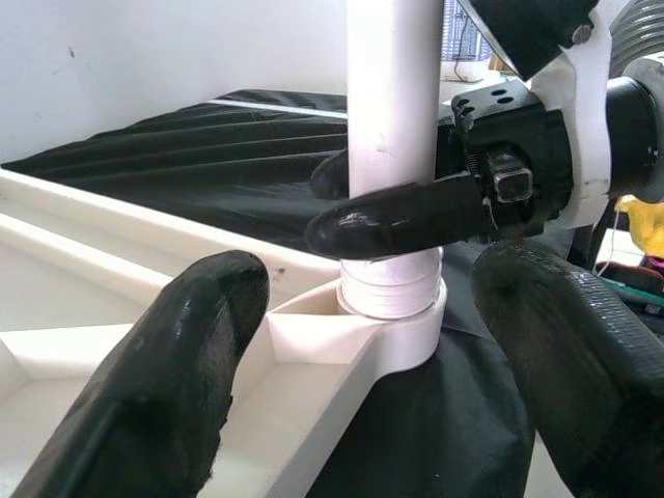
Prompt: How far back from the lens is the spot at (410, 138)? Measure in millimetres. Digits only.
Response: 160

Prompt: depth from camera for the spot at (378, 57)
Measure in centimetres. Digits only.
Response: 15.3

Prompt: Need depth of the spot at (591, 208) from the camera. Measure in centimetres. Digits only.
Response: 15.9

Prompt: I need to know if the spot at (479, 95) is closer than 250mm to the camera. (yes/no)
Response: yes

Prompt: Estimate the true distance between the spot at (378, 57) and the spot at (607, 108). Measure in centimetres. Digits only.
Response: 8.4

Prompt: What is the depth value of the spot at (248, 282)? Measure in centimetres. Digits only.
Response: 8.9

